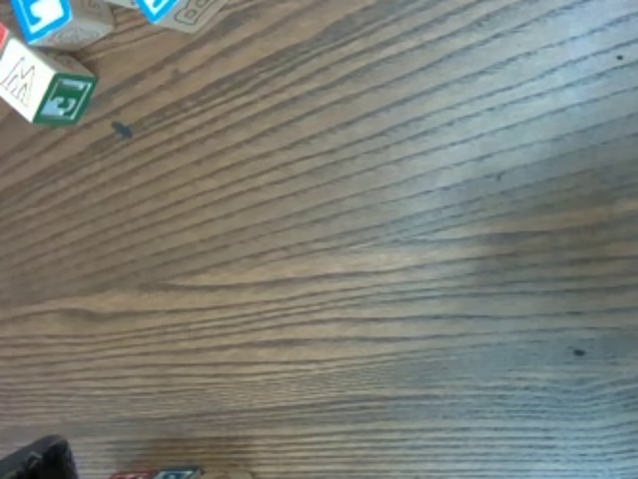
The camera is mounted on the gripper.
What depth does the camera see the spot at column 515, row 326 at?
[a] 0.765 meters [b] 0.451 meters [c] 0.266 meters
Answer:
[c]
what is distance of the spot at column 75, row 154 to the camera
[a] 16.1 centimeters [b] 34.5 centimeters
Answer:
[b]
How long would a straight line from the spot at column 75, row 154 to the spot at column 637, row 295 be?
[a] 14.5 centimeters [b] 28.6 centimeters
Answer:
[b]
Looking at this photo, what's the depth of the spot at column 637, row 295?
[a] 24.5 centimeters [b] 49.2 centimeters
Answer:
[a]
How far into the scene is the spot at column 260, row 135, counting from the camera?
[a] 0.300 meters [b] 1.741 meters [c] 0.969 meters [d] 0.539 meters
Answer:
[a]
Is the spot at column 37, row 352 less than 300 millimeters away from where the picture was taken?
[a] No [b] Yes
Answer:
[a]
